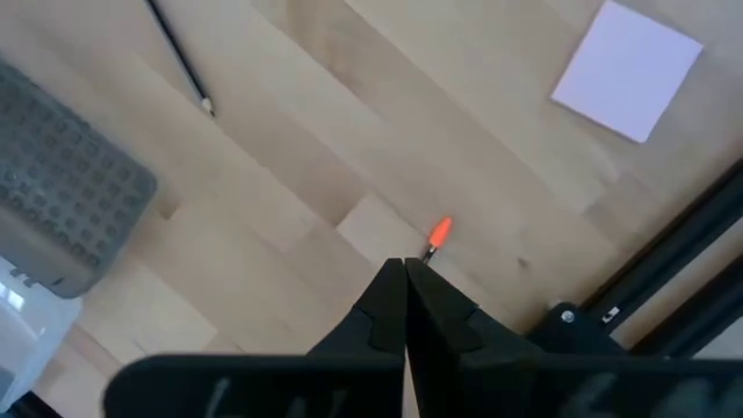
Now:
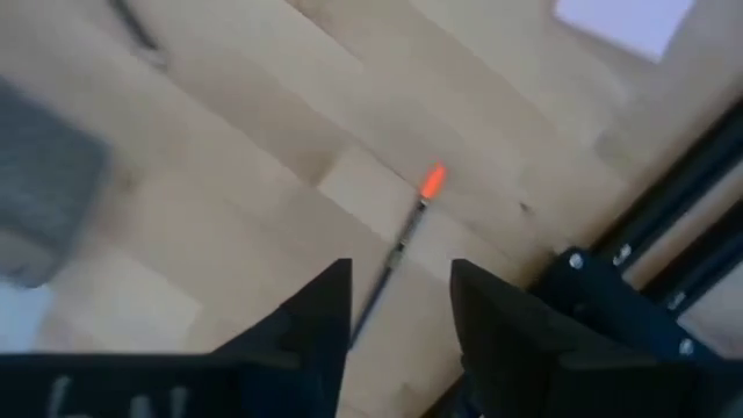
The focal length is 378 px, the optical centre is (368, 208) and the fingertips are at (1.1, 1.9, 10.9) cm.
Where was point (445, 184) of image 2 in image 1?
[450, 235]
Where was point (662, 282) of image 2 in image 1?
[648, 345]
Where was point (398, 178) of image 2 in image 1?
[409, 226]
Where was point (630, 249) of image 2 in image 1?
[618, 309]
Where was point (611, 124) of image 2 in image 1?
[601, 194]
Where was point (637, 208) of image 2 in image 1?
[625, 272]
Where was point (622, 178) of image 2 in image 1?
[612, 243]
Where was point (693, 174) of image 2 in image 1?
[675, 246]
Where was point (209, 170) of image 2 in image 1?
[241, 205]
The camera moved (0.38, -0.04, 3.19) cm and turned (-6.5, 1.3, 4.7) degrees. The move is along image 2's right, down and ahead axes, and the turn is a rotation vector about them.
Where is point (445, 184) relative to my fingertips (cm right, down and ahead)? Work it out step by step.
Match in image 1: (450, 235)
Lens distortion: small
Corrected for the turn = (450, 235) rotated by (6.5, -1.3, -4.7) degrees = (441, 186)
Disparity in x = 441 - 445 = -4 px, too small to triangulate
Depth ~ 27.6 cm
Right of the camera = (x - centre x) * depth / focal length = (445 - 368) * 27.6 / 378 = 5.6 cm
Down from the camera = (y - centre y) * depth / focal length = (184 - 208) * 27.6 / 378 = -1.8 cm
From the fingertips = (right, down, depth) - fingertips = (5.6, -1.8, 27.6) - (1.1, 1.9, 10.9) = (4.5, -3.7, 16.7) cm
Would the fingertips close on that exact spot? no
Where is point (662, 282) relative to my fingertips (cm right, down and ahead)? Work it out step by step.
Match in image 1: (648, 345)
Lens distortion: small
Corrected for the turn = (648, 345) rotated by (6.5, -1.3, -4.7) degrees = (635, 275)
Disparity in x = 635 - 662 = -27 px
Pixels from centre = 635 - 368 = 267 px
Depth = (focal length * move right - pixels from centre * move ahead) / disparity = (378 * 0.38 - 267 * 3.19) / (-27) = (143.64 - 851.73) / (-27) = -708.09 / (-27) = 26.2 cm
Right of the camera ~ 20.7 cm
Down from the camera ~ 5.2 cm
From the fingertips = (right, down, depth) - fingertips = (20.7, 5.2, 26.2) - (1.1, 1.9, 10.9) = (19.6, 3.3, 15.3) cm
Would the fingertips close on that exact spot? no
